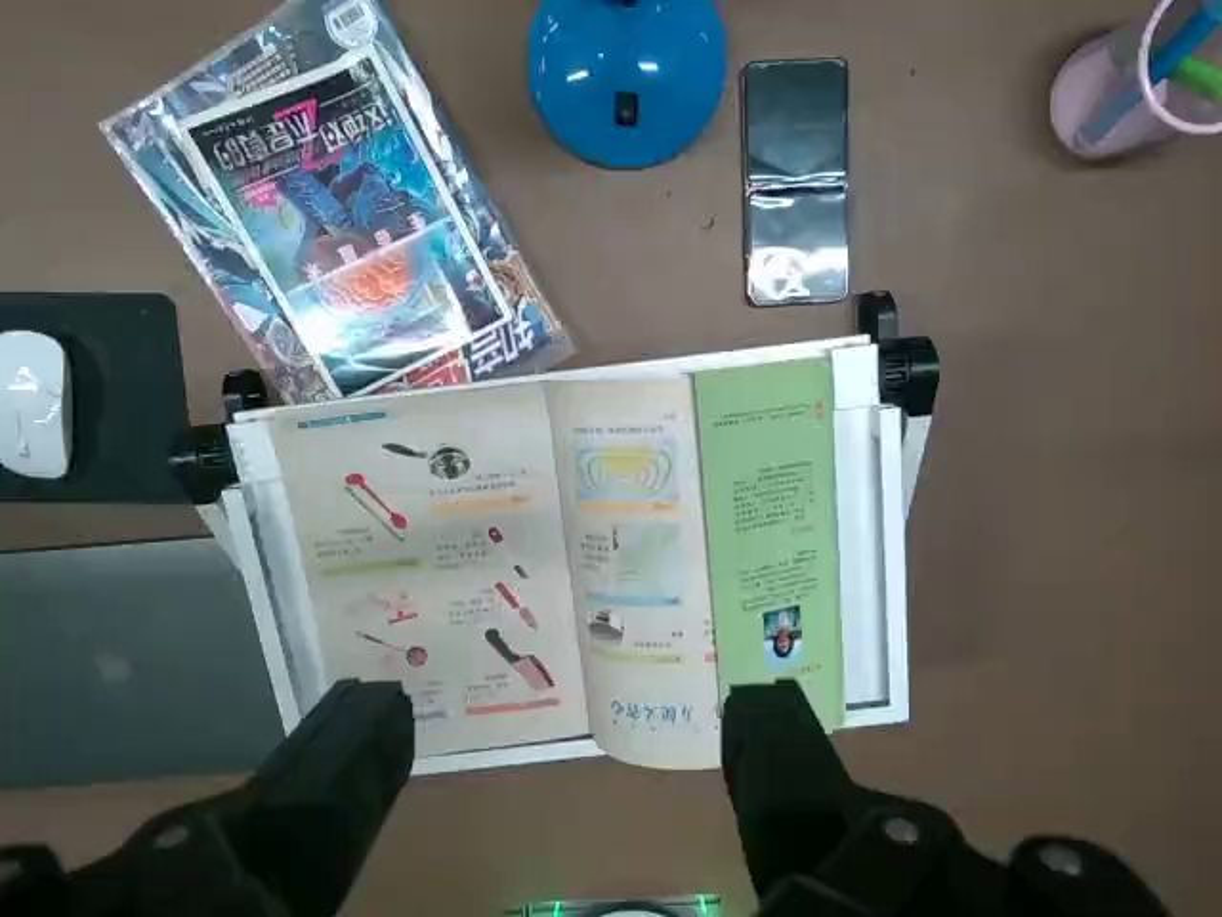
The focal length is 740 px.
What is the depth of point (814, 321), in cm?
55.7
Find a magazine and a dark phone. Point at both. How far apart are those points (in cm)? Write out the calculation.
Magazine: at (333, 211), depth ≈ 51.1 cm
Dark phone: at (791, 182), depth ≈ 52.9 cm
Offset across the image ≈ 32.4 cm
Depth offset = 52.9 - 51.1 = 1.8 cm
Distance = sqrt(offset across the image^2 + depth offset^2) = sqrt(32.4^2 + 1.8^2) = 32.4 cm
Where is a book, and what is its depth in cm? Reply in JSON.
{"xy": [575, 553], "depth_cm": 45.3}
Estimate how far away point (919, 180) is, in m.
0.54
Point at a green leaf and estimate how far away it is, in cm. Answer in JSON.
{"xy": [776, 516], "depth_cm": 43.6}
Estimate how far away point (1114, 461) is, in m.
0.58
